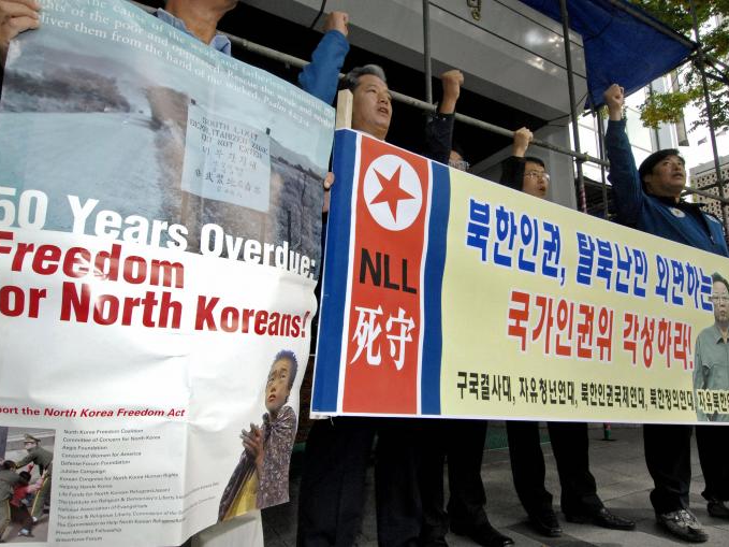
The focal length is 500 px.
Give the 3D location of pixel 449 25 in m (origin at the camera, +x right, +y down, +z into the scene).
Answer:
(0.76, -2.21, 4.49)

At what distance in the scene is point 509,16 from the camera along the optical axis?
16.0 ft

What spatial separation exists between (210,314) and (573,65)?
4.98m

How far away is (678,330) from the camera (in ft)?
7.89

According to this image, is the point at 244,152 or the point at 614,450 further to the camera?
the point at 614,450

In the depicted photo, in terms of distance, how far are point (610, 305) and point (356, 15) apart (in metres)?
3.10

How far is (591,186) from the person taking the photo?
700cm

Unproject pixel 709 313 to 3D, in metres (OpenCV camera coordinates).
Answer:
(1.76, 0.20, 2.58)

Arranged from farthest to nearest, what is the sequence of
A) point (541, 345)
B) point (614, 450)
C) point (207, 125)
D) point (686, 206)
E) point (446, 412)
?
point (614, 450)
point (686, 206)
point (541, 345)
point (446, 412)
point (207, 125)

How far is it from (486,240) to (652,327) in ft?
3.51

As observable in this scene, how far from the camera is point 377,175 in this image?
5.17 feet

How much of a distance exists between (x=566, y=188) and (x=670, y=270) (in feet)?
10.6

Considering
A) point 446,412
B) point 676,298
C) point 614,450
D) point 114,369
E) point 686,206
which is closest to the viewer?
point 114,369

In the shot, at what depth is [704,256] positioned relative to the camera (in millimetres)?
2652

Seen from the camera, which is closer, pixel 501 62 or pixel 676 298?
pixel 676 298

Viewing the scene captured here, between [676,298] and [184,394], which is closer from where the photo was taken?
[184,394]

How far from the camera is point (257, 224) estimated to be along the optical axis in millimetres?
1257

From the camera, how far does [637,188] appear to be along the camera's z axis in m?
2.60

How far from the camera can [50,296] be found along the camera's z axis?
3.18 ft

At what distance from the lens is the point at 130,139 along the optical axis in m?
1.09

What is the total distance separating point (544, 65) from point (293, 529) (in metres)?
4.85

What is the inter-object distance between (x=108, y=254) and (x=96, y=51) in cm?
45

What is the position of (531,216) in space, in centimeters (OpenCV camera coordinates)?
(65, -22, 197)
